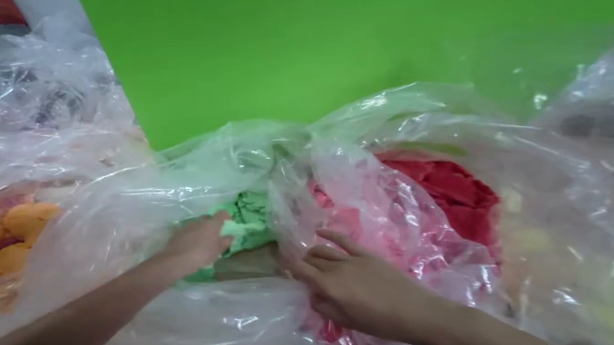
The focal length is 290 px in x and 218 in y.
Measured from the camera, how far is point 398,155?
19.69 inches

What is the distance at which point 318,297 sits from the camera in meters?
0.251

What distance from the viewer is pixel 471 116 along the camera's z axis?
1.183ft

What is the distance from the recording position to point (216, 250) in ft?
0.983

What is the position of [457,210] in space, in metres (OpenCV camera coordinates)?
(0.172, 0.065, 0.421)

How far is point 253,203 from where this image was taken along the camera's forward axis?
429 millimetres

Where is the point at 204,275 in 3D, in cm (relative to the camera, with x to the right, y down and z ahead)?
(-13.5, 18.3, 34.8)

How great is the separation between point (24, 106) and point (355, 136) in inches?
25.81

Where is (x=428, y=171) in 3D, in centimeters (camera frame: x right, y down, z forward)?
(16.0, 0.0, 48.2)

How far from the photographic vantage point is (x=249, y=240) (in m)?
0.390

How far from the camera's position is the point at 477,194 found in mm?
462

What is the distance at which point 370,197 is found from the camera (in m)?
0.319

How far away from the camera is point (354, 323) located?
230 mm
